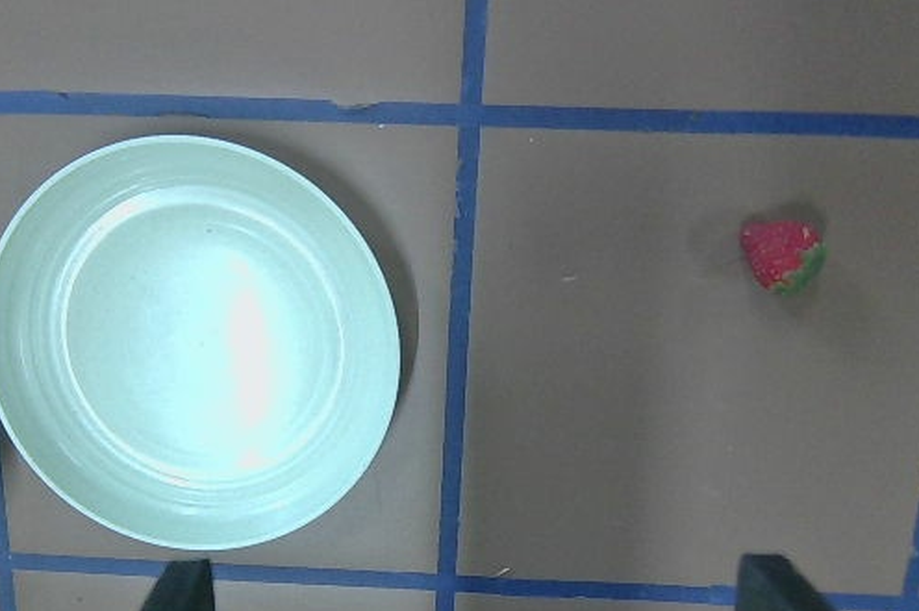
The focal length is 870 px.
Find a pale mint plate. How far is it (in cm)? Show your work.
Pixel: (193, 350)
Edges: (190, 137), (190, 548)
Apparent size = 548 - 137 = 411 px
Real size ≈ 19.5 cm
Distance = focal length · real size / apparent size = 870 · 19.5 / 411 = 41.3 cm
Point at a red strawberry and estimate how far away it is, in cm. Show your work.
Pixel: (786, 249)
Edges: (782, 221), (782, 293)
Apparent size = 293 - 221 = 72 px
Real size ≈ 3.2 cm
Distance = focal length · real size / apparent size = 870 · 3.2 / 72 = 38.7 cm
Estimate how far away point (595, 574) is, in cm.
44.7
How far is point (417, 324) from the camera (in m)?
0.417
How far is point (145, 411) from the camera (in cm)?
42.7
